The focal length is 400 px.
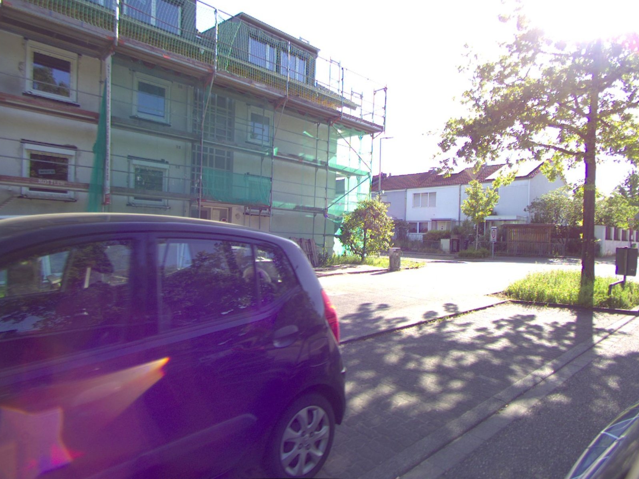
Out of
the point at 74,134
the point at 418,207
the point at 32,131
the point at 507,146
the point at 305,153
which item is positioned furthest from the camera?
the point at 418,207

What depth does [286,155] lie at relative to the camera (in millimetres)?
15926

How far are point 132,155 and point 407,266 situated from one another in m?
10.2

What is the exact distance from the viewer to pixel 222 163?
45.2 ft

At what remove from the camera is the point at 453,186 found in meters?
39.8

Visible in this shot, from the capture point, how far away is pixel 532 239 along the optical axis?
2850 cm

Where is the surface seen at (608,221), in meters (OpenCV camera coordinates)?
(22.75, -1.39, 32.76)

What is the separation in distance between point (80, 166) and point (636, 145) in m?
15.3

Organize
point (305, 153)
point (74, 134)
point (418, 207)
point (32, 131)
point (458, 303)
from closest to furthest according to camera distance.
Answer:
point (458, 303) < point (32, 131) < point (74, 134) < point (305, 153) < point (418, 207)

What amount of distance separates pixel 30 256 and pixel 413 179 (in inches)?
1744

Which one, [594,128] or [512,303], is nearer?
[512,303]

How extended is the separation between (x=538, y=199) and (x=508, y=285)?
23.4 m

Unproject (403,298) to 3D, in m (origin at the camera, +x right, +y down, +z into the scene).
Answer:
(1.75, 1.19, 8.44)

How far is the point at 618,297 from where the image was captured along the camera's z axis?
8.92 metres

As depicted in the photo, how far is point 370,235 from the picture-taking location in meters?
18.0

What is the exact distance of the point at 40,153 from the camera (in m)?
11.3

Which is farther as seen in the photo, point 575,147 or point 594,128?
point 575,147

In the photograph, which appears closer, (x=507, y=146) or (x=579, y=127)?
(x=579, y=127)

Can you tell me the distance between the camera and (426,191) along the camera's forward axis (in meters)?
40.9

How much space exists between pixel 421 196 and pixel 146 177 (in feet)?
110

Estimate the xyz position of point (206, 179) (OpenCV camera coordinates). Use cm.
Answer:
(-388, -196, 1335)

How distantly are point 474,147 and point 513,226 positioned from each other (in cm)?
1918

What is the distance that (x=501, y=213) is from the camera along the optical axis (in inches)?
1306
